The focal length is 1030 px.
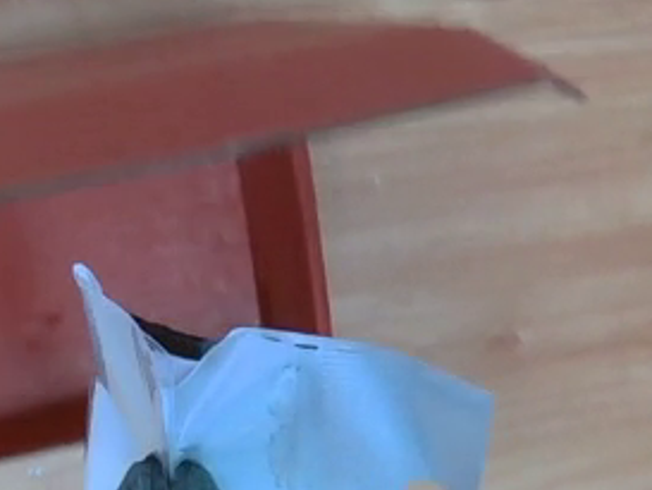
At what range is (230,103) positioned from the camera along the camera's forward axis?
0.140 metres

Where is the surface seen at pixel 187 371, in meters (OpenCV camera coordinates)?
(-0.018, 0.016, 0.131)

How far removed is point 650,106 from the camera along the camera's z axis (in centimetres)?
30.7

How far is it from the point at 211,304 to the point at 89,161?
136 mm

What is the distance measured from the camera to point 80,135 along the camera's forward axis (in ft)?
0.428

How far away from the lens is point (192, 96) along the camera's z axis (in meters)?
0.141

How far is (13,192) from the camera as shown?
0.122m

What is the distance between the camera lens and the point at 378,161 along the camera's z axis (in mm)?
276

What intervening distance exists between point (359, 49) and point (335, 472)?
6.2 centimetres

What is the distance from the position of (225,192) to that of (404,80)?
11.6 centimetres

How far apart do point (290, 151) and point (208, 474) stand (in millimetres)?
119

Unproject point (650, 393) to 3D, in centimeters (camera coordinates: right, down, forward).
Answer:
(9.3, 4.4, 31.3)

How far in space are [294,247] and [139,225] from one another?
0.127 feet

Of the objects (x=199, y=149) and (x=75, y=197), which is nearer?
(x=199, y=149)

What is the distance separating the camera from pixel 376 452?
134mm

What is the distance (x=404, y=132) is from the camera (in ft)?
0.913

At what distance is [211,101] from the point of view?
0.458ft

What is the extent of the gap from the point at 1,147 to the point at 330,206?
150mm

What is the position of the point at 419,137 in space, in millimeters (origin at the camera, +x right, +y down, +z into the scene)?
(23, -27, 280)
